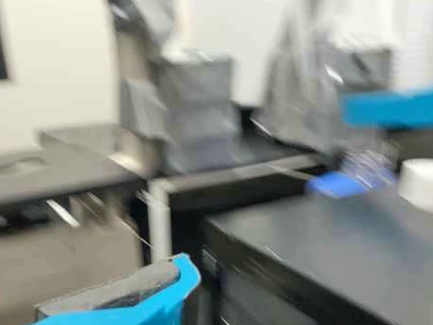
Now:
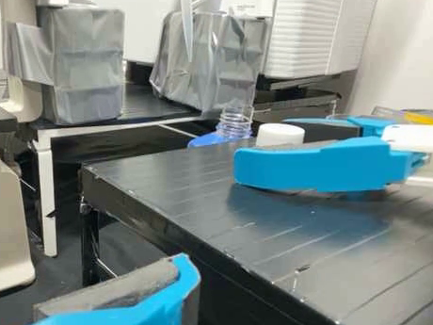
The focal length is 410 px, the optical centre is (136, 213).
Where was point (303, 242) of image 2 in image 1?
out of view
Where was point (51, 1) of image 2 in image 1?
[162, 53]
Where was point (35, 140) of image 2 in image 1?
[146, 192]
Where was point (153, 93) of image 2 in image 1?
[259, 134]
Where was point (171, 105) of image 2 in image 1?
[281, 145]
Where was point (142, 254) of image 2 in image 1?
[261, 309]
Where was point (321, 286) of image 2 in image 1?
out of view
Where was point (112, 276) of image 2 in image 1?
out of view
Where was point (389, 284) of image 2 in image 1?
out of view
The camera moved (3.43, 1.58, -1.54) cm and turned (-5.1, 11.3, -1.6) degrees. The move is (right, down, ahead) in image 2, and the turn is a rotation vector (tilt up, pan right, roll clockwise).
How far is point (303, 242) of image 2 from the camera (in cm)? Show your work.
Same point in image 1: out of view, so can't triangulate
Estimated depth ≈ 22.4 cm
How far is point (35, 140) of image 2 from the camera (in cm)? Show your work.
Same point in image 1: (146, 192)
Lens distortion: small
Corrected for the turn = (146, 192) rotated by (5.1, -11.3, 1.6) degrees = (65, 154)
Parallax in x = 65 - 35 = 30 px
Pixels from centre = 65 - 136 = -71 px
Depth = (focal length * move right - pixels from centre * move ahead) / parallax = (410 * 3.43 - (-71) * (-1.54)) / 30 = (1406.3 - 109.34) / 30 = 1296.96 / 30 = 43.2 cm
